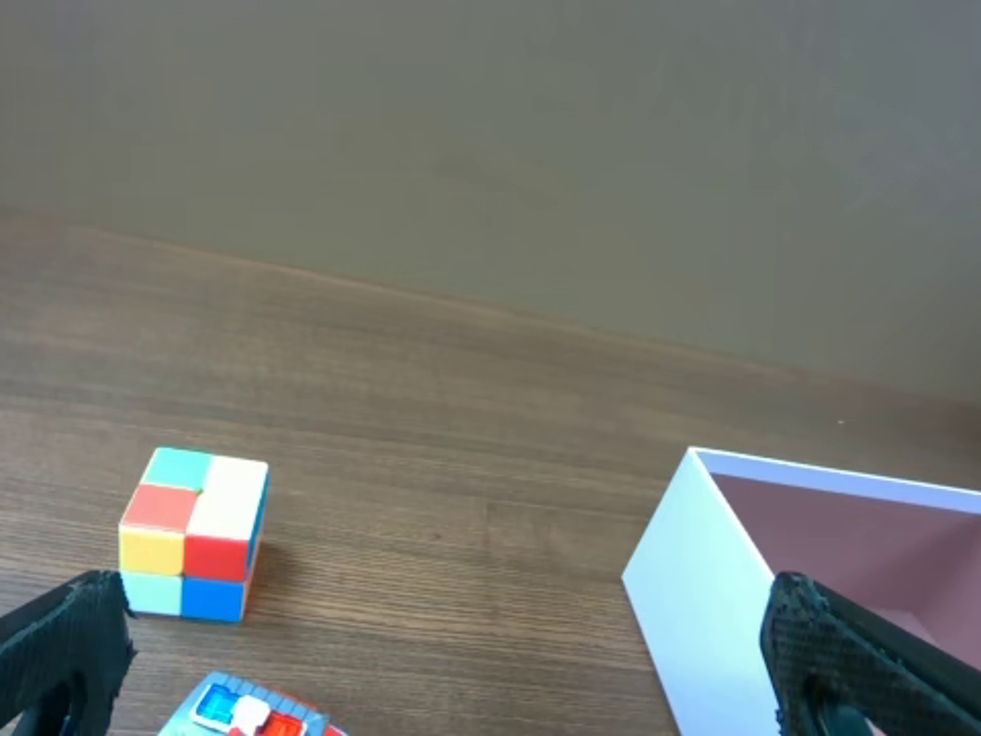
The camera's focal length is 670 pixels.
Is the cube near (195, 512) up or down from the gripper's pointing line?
Down.
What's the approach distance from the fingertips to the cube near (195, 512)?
14.0 cm.
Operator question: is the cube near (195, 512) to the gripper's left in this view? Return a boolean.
True
